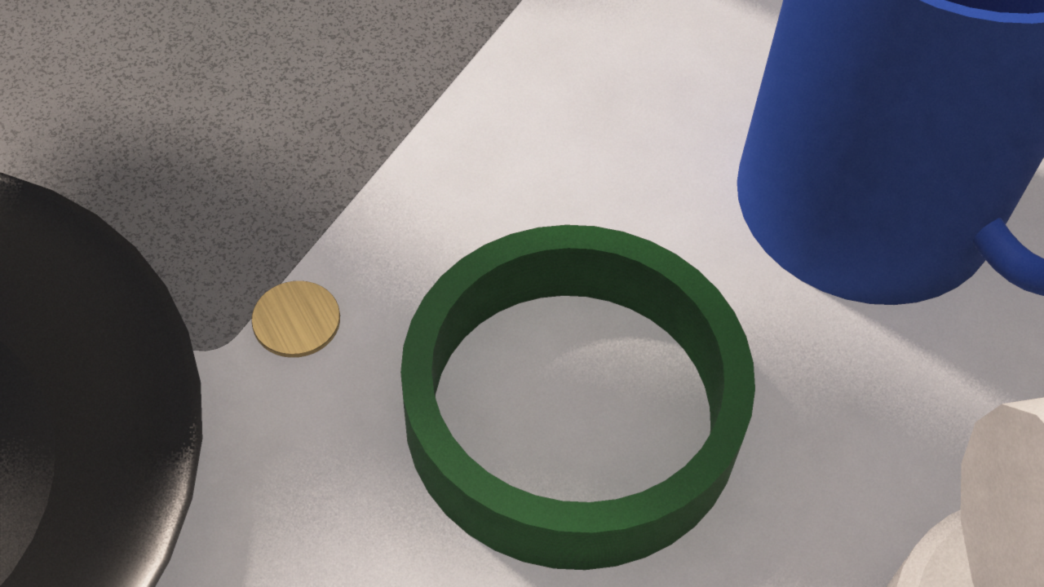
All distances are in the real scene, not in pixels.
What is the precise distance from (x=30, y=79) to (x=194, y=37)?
53 millimetres

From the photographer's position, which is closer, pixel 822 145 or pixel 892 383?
pixel 822 145

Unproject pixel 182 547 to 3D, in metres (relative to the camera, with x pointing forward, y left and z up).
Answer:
(0.336, 0.087, -0.065)

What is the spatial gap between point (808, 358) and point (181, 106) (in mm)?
209

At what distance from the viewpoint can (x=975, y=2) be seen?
0.378 metres

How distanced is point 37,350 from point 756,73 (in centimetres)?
23.9

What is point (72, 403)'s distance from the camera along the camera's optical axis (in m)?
0.350

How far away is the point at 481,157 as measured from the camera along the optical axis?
16.14 inches

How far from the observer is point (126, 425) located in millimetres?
341

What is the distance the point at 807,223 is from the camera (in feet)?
1.210

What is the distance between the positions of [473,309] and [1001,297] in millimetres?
156

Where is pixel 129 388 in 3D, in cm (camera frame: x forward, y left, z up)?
(34.6, 10.3, -2.5)

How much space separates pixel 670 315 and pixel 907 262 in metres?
0.067

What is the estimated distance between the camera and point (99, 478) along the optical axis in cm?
33.5

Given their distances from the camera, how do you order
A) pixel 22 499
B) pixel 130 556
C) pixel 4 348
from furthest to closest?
pixel 4 348
pixel 22 499
pixel 130 556

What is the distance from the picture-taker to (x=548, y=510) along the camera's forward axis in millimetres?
319

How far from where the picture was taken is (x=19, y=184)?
1.227 ft

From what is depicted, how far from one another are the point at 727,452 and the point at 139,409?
15.2cm

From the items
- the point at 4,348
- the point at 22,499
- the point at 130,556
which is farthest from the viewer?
the point at 4,348

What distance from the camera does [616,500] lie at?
32.1 cm

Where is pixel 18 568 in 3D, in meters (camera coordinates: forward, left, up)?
(0.327, 0.125, -0.068)

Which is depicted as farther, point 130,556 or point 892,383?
point 892,383
